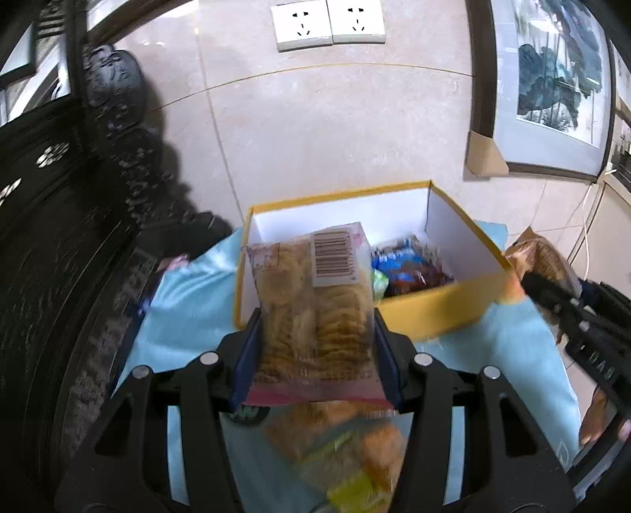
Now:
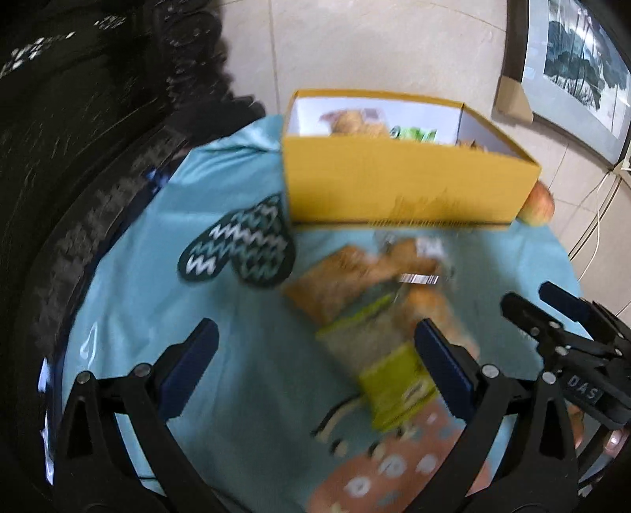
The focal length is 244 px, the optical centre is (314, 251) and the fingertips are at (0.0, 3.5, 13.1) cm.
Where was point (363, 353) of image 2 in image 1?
[329, 479]
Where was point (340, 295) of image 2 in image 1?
[307, 439]
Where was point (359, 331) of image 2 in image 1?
[326, 462]
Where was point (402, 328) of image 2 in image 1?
[359, 459]
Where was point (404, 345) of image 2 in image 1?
[361, 471]
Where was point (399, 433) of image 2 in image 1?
out of view
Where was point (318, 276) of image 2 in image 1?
[289, 419]
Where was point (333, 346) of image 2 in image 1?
[306, 473]
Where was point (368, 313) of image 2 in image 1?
[333, 448]
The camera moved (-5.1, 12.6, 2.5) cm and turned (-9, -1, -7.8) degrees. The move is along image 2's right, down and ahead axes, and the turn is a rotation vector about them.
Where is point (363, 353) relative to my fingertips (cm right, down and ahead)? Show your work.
Match in image 1: (329, 479)
Lens distortion: too large to triangulate
Depth ≈ 17.6 cm
Right of the camera ≈ 3.9 cm
Down from the camera ≈ 8.0 cm
From the fingertips = (right, down, depth) - fingertips = (3.9, 8.0, 17.6) - (0.0, 3.5, 13.1) = (3.9, 4.5, 4.5) cm
Between the fingers? no
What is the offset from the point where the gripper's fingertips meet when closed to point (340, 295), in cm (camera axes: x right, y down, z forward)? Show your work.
Match in image 1: (307, 439)
Lens distortion: too large to triangulate
Depth ≈ 20.9 cm
Right of the camera = (x - centre x) * depth / focal length = (340 - 314) * 20.9 / 244 = 2.2 cm
Down from the camera = (y - centre y) * depth / focal length = (295 - 251) * 20.9 / 244 = 3.8 cm
From the fingertips = (right, down, depth) - fingertips = (2.2, 3.8, 20.9) - (0.0, 3.5, 13.1) = (2.2, 0.3, 7.8) cm
Between the fingers? no
